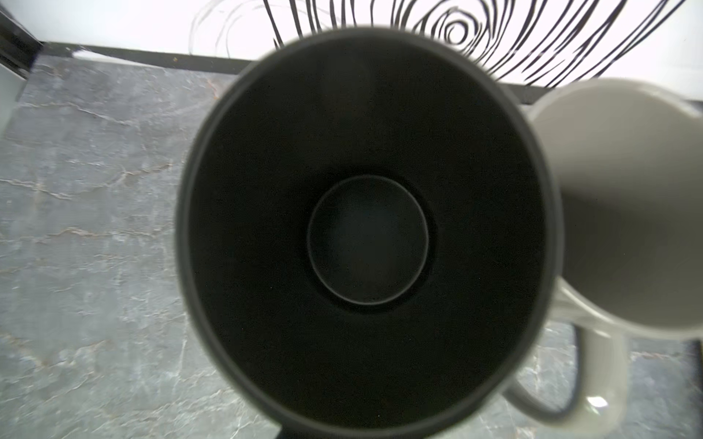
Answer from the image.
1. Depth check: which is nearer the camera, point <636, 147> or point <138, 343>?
point <636, 147>
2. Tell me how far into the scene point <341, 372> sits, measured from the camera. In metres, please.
0.079 m
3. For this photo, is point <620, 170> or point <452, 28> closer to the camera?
point <620, 170>
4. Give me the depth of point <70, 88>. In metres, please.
0.223 m
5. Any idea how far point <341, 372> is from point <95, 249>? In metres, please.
0.225 m
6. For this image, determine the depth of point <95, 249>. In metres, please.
0.190 m
